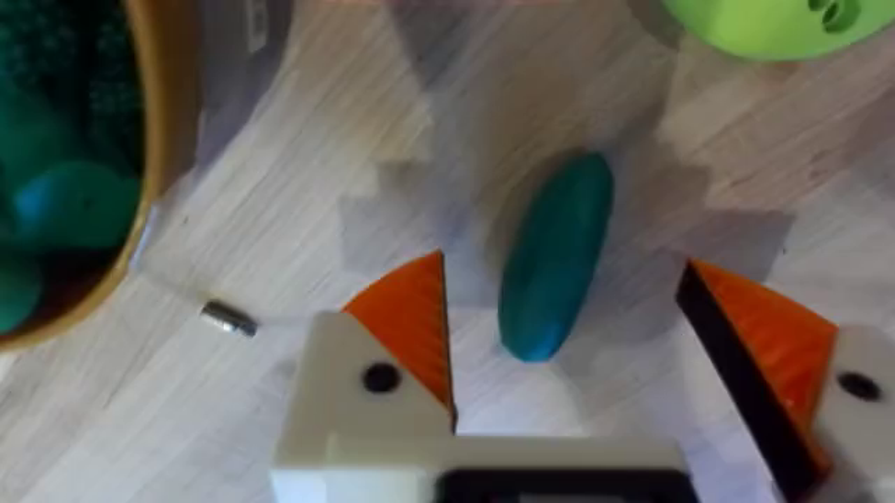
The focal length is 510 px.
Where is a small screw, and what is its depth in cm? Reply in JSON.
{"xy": [228, 320], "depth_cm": 22.7}
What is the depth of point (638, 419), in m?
0.265
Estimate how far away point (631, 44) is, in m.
0.166
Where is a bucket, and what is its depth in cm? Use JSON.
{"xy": [104, 166], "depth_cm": 10.0}
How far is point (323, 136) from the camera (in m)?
0.185
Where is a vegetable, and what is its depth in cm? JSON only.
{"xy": [555, 257], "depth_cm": 17.7}
